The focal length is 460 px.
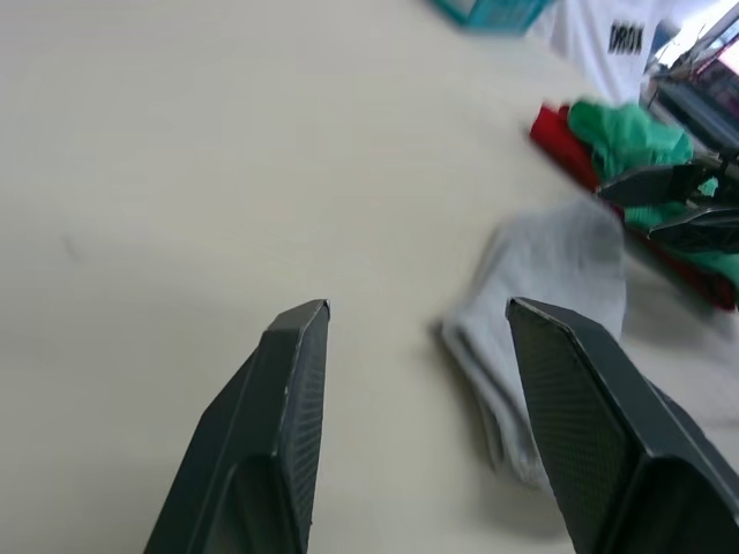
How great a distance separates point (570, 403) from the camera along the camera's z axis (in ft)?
0.230

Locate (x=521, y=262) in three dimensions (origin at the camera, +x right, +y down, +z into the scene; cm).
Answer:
(8.1, -0.7, 24.1)

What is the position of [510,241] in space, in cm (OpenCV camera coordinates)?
(7.9, -1.9, 25.3)

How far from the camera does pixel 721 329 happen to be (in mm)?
330

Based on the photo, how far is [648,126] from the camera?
0.381 m

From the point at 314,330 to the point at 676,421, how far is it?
57 millimetres

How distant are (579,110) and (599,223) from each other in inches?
5.57

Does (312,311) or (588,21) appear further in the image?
(588,21)

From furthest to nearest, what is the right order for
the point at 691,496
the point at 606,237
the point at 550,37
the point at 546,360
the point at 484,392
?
the point at 550,37
the point at 606,237
the point at 484,392
the point at 546,360
the point at 691,496

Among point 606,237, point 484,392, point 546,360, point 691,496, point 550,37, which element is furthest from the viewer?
point 550,37

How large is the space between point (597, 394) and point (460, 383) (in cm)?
11.6

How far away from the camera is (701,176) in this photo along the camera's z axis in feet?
0.931

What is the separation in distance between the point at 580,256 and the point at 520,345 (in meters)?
0.205

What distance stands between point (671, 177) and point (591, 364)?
288mm

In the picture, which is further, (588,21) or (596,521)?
(588,21)

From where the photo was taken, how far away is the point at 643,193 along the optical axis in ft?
0.973

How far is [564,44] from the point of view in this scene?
0.654 meters

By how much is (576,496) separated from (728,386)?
11.80 inches

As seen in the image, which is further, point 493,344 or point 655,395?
point 493,344

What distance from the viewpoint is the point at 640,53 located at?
83.4 cm

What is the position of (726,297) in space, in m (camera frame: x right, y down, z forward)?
(0.269, 0.016, 0.337)

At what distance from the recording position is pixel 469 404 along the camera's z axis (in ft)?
0.564

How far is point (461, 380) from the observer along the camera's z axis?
177 millimetres
